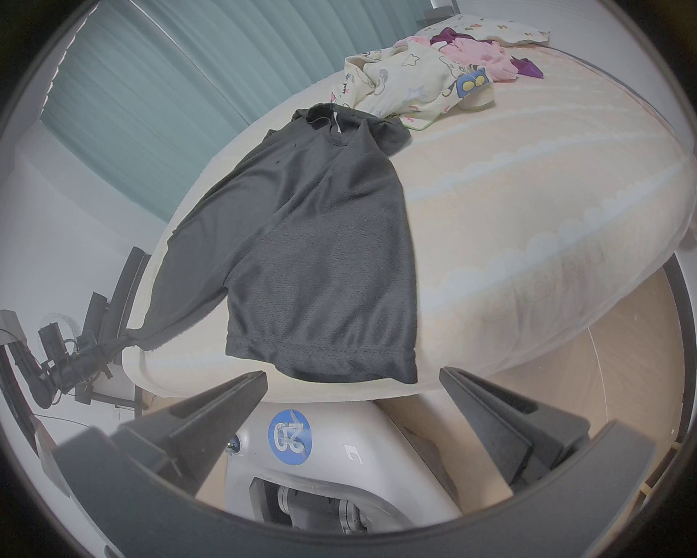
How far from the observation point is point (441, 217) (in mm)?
114

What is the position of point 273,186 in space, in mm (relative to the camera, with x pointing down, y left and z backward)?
(-126, 102, -232)

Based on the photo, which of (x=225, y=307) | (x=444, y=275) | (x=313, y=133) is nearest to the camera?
(x=444, y=275)

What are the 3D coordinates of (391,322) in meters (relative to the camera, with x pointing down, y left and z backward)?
(0.024, -0.025, -0.103)

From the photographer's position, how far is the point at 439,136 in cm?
15.3

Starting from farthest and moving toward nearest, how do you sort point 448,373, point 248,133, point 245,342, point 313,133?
point 248,133
point 313,133
point 245,342
point 448,373

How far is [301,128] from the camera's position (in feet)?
0.960

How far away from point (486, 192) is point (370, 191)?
87 mm

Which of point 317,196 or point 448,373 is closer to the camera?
point 448,373

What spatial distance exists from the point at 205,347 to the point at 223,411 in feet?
0.516

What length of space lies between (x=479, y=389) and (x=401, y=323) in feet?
0.167

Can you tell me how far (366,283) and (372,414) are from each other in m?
0.254

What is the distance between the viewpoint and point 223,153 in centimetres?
77.2

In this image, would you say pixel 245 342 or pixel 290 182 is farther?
pixel 290 182

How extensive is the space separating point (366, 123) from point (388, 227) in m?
0.130

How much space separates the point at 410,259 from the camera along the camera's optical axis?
0.109 meters

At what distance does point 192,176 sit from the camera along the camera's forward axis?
1434mm

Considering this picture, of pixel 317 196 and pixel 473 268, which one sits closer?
pixel 473 268

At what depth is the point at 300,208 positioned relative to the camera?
15.9cm

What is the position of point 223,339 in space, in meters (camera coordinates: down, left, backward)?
(0.058, 0.119, -0.155)

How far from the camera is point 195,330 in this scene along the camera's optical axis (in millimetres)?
177

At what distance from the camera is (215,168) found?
63.7cm

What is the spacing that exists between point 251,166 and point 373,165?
29.8 cm
